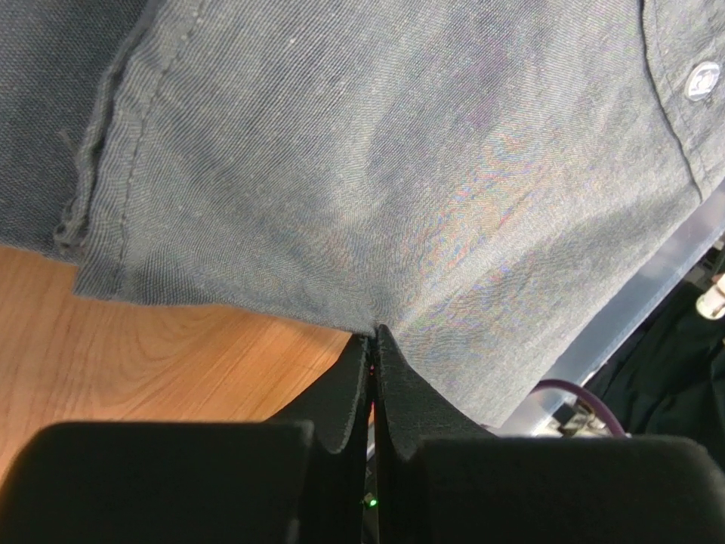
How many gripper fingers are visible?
Two fingers
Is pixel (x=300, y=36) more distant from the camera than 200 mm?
no
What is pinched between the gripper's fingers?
Fabric
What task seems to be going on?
The gripper seems to be folding or moving a grey garment.
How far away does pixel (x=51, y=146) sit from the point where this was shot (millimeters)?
~89 mm
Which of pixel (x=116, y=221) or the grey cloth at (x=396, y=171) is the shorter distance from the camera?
pixel (x=116, y=221)
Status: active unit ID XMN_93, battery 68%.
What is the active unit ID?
The active unit ID is XMN_93.
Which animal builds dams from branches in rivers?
The beaver
